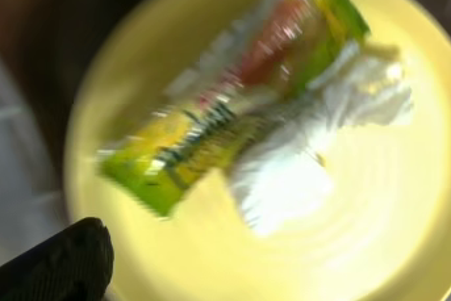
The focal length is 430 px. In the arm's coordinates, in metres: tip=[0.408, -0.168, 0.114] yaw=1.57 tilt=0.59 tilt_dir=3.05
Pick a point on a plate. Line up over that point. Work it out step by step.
Plate: at (360, 264)
Spot straight below the gripper: (271, 194)
Gap right in the image ≈ 0.044 m
Gap up in the image ≈ -0.036 m
Image right, in the arm's axes = (cos(yaw), sin(yaw)) = (cos(1.57), sin(1.57)) = (0.001, 1.000)
Image up, in the arm's axes = (-sin(yaw), cos(yaw)) = (-1.000, 0.001)
Move = gap right * image right + gap up * image up = 0.044 * (0.001, 1.000) + (-0.036) * (-1.000, 0.001) = (0.036, 0.044) m
New position = tip + move = (0.408, -0.168) + (0.036, 0.044) = (0.444, -0.124) m
Length of the move = sqrt(0.036^2 + 0.044^2) = 0.057 m
Lined up to begin with (within 0.02 m)? 0.057 >= 0.02, so no
